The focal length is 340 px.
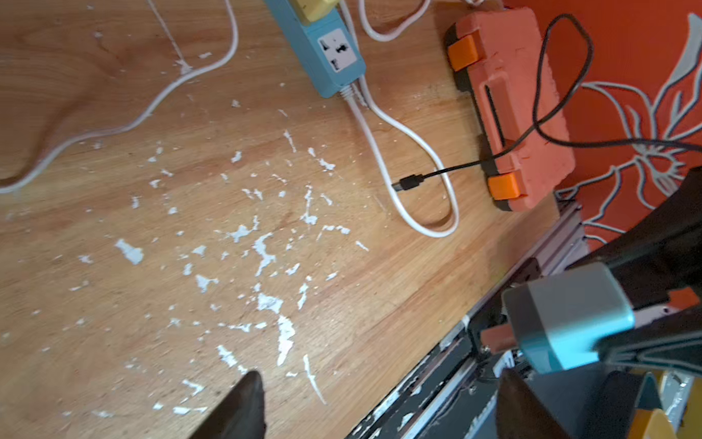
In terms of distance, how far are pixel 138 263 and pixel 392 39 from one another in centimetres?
35.2

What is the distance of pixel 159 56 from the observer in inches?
10.86

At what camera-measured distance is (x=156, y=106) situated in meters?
0.274

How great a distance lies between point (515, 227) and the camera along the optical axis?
1.777 feet

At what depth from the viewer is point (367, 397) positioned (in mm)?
366

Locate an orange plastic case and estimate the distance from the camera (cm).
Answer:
[508, 54], 46.4 cm

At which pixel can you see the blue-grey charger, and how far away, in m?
(566,319), 0.138 m

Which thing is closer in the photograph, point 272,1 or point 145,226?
point 145,226

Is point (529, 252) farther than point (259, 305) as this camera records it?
Yes

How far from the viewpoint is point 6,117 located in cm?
22.9

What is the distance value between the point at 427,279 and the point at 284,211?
7.84 inches

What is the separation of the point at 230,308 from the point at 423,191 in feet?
0.834

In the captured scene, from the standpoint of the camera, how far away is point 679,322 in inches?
5.08

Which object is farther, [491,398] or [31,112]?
[491,398]

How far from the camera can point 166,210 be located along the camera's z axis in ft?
0.903

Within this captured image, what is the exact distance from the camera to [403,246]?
15.99 inches

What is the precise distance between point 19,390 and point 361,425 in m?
0.267

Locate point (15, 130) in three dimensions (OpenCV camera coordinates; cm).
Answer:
(-21.1, -5.4, 23.1)

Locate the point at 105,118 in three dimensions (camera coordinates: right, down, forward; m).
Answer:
(-0.175, -0.069, 0.256)
